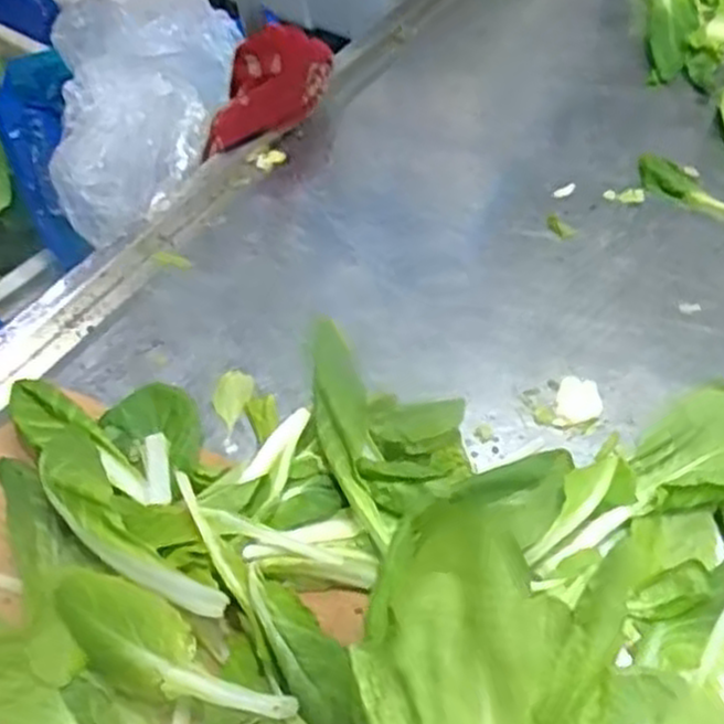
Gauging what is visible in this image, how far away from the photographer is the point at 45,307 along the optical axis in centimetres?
64.2

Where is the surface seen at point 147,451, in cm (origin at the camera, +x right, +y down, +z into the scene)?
(-13.6, 5.8, 56.3)

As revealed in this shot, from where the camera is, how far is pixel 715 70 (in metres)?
0.761

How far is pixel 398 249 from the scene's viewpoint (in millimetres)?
681

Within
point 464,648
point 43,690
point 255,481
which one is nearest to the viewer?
point 464,648

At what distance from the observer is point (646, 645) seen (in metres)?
0.459

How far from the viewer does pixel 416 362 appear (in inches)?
24.13

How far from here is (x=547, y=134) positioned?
0.773 metres

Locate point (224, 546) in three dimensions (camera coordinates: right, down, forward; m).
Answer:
(-0.075, 0.102, 0.479)

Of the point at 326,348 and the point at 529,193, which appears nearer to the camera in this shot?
the point at 326,348

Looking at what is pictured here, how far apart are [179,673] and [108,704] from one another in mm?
40

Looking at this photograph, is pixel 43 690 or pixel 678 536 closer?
pixel 43 690

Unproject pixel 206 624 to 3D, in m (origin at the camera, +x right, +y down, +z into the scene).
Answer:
(-0.086, 0.146, 0.481)

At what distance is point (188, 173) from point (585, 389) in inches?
14.09

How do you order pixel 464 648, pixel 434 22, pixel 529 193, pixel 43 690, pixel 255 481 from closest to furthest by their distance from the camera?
pixel 464 648 → pixel 43 690 → pixel 255 481 → pixel 529 193 → pixel 434 22

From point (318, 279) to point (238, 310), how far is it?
0.064m

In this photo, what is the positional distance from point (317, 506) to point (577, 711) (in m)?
0.219

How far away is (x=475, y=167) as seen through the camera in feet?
2.446

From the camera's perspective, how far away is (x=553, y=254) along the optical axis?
670 millimetres

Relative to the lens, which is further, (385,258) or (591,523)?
(385,258)

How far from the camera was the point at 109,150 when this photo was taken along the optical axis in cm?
71.5

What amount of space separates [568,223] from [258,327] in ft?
0.830

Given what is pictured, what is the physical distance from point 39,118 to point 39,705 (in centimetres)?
60.6
